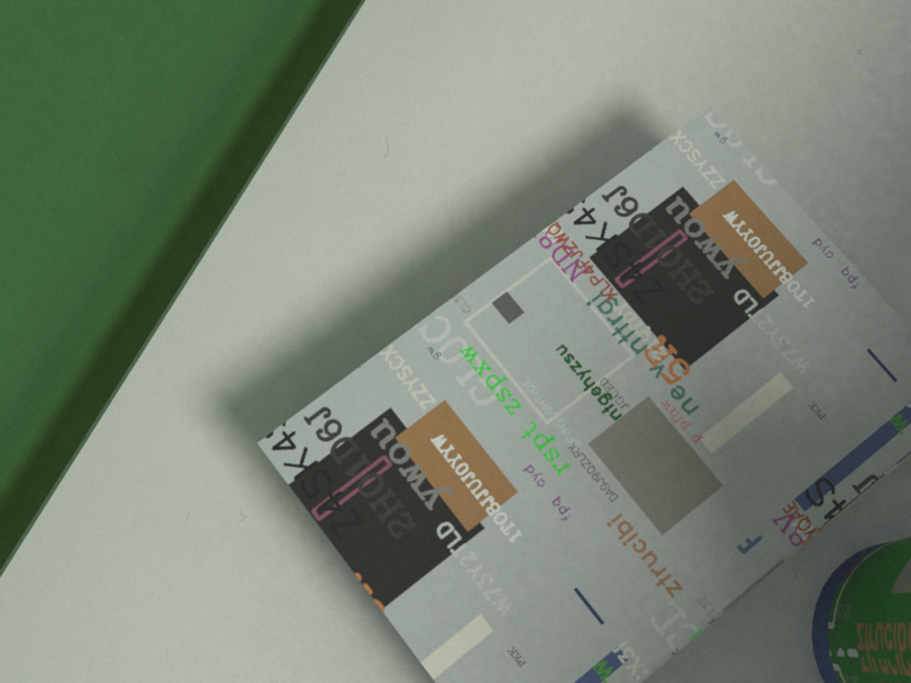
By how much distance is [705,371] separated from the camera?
0.329 m

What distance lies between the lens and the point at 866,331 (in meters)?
0.332

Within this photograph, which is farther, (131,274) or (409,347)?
(131,274)

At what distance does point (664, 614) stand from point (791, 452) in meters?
0.060

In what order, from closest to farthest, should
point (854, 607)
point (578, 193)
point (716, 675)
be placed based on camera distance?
point (854, 607), point (716, 675), point (578, 193)

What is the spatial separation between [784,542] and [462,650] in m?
0.095

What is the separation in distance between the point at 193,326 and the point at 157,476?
0.049 meters

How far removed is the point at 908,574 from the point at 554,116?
18.7cm

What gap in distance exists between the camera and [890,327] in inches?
13.10

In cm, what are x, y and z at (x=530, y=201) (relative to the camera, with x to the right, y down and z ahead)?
(2.5, -4.7, 37.7)

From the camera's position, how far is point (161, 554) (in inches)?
13.66

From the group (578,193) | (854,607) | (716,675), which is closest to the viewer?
(854,607)

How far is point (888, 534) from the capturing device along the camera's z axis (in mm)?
351

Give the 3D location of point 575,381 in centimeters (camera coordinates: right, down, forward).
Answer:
(3.5, 1.2, 32.7)

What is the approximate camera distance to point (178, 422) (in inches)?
14.07

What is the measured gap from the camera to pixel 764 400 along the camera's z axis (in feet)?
1.072

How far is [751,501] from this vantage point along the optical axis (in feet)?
1.048

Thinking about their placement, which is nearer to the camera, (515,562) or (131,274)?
(515,562)

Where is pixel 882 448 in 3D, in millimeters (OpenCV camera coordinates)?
(123, 31, 324)

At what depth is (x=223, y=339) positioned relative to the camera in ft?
1.195

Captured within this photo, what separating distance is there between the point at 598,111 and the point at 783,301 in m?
0.097

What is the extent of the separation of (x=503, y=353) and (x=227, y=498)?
0.325 feet

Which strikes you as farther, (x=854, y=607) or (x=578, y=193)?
(x=578, y=193)
